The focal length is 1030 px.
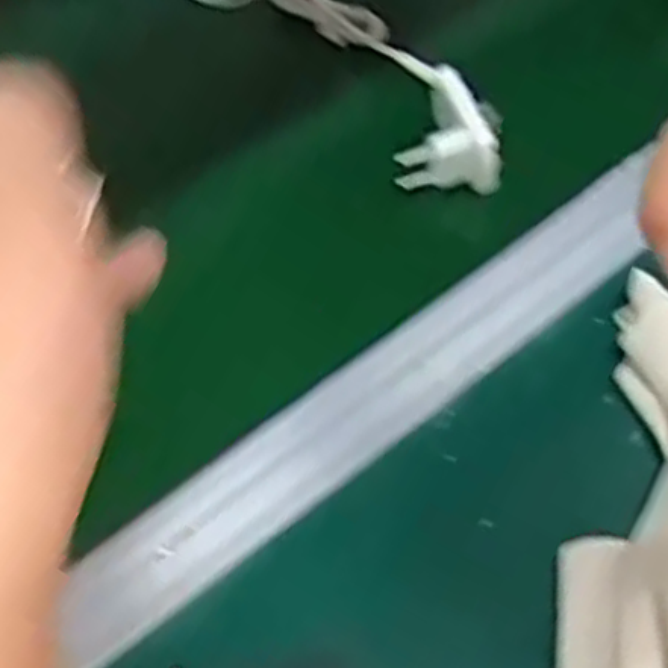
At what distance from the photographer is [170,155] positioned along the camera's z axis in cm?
62.3

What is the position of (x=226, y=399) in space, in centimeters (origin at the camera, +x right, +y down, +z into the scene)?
(-7.0, 4.2, 66.6)

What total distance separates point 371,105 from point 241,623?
1.020 ft

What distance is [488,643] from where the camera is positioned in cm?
41.0

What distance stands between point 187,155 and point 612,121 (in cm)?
28.0

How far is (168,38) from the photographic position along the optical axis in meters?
0.61

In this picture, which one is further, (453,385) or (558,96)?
(558,96)

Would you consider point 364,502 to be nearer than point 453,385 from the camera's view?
Yes

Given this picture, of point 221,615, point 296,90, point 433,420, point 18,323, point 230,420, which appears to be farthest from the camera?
point 230,420

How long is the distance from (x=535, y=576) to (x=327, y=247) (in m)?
0.26

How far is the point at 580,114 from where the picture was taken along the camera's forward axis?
687 millimetres

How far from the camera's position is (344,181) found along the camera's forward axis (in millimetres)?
593

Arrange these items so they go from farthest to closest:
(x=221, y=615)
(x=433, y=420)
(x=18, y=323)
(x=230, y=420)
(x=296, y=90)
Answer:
(x=230, y=420) → (x=296, y=90) → (x=433, y=420) → (x=221, y=615) → (x=18, y=323)

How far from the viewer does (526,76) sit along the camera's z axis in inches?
27.48

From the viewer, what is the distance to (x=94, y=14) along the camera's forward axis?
24.12 inches

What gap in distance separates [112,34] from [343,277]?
0.20 metres

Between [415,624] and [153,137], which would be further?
[153,137]

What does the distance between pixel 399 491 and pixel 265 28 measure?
318mm

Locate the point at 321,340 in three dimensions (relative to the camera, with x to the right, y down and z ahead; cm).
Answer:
(-0.8, 0.4, 64.1)

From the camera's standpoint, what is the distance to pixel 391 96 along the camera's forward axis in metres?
0.58

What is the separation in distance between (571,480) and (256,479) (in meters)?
0.14

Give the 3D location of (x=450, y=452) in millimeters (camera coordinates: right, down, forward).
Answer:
(50, 51, 443)

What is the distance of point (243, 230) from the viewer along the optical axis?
24.84 inches
